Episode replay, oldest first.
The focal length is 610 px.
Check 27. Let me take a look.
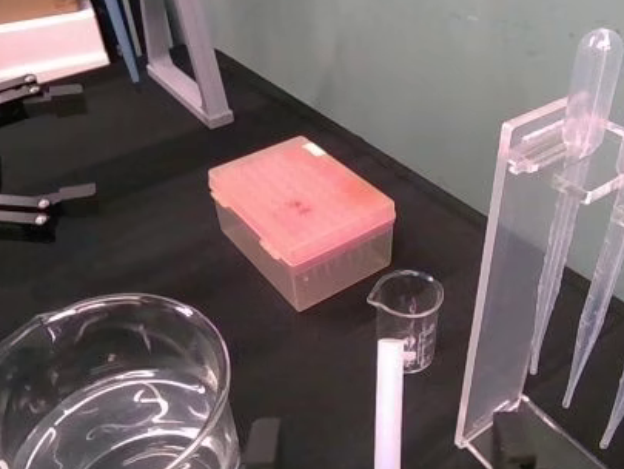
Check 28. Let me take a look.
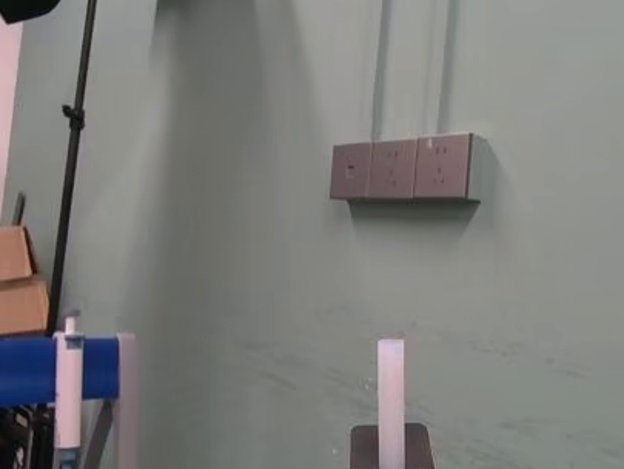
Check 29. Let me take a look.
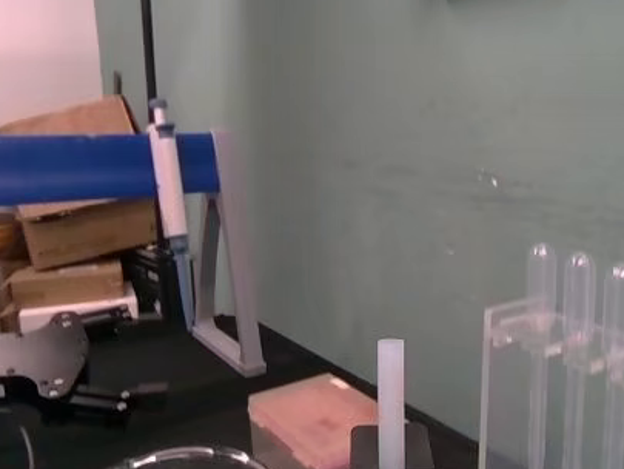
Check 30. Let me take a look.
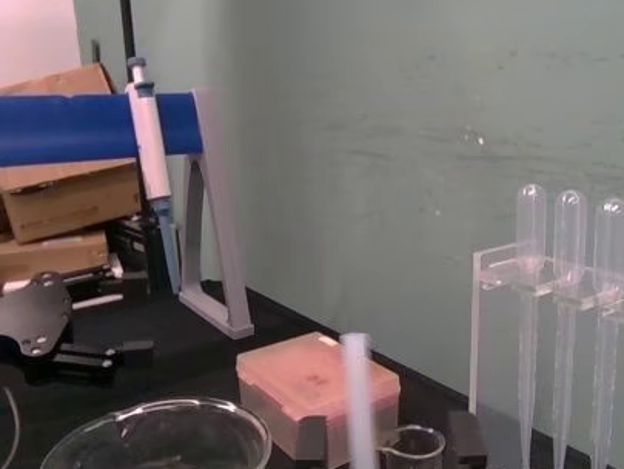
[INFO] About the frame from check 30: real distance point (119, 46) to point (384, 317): 151.6cm
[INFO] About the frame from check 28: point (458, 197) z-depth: 77.8cm
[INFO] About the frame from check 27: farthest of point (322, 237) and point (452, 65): Point (452, 65)
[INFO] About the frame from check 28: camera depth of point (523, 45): 76.2cm
